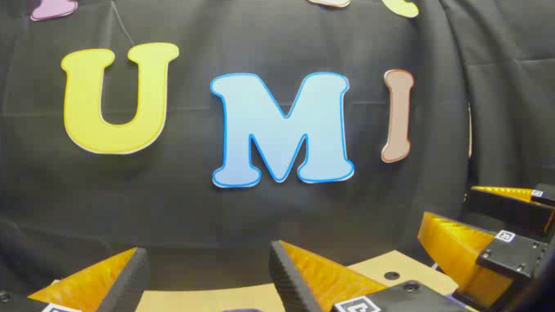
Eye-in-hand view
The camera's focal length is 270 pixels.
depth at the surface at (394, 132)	88.6 centimeters
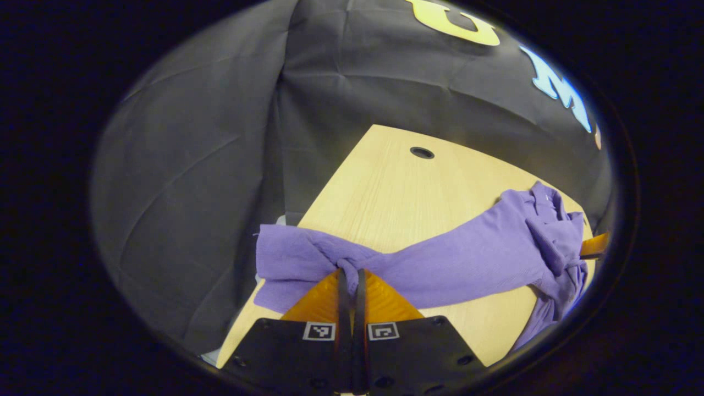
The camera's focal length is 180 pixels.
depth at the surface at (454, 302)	13.6 centimeters
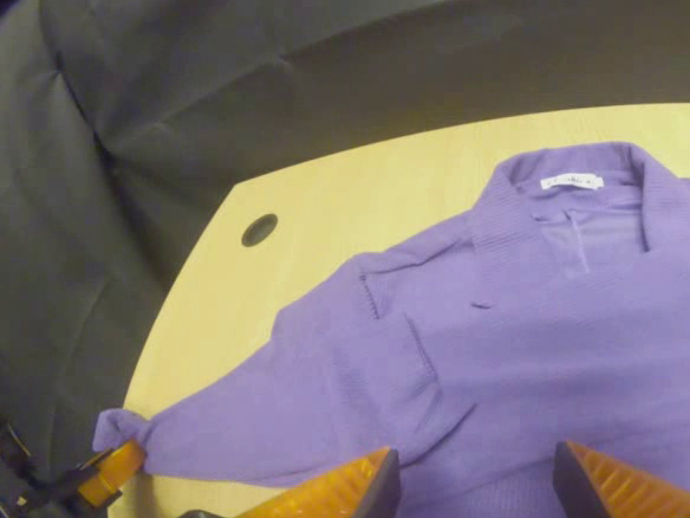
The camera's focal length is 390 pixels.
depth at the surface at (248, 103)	53.4 centimeters
